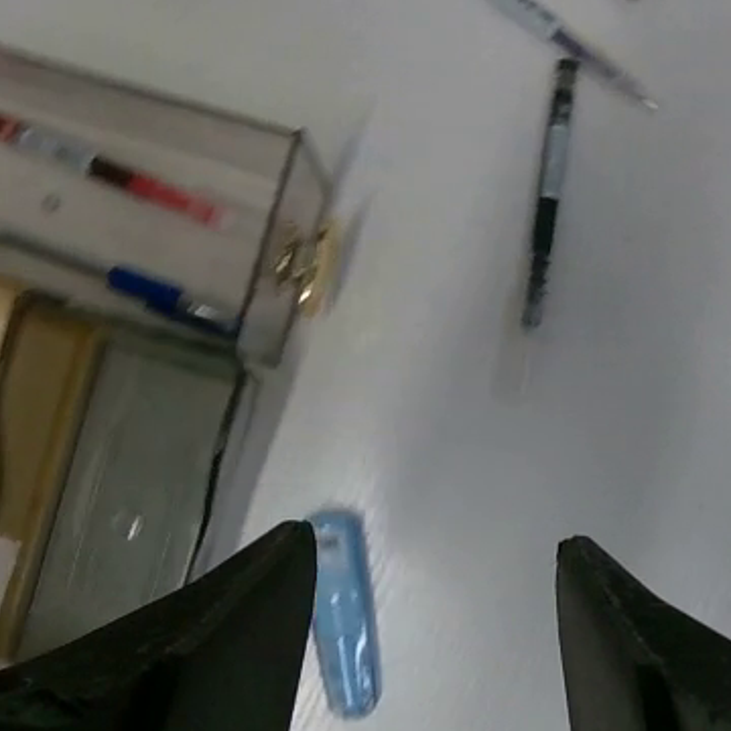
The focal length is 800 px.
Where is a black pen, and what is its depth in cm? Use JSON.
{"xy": [565, 84], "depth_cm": 32.8}
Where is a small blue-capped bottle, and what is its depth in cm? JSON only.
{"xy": [344, 587], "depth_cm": 32.2}
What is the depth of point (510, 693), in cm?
33.8
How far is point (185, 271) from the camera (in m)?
0.328
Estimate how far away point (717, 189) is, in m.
0.335
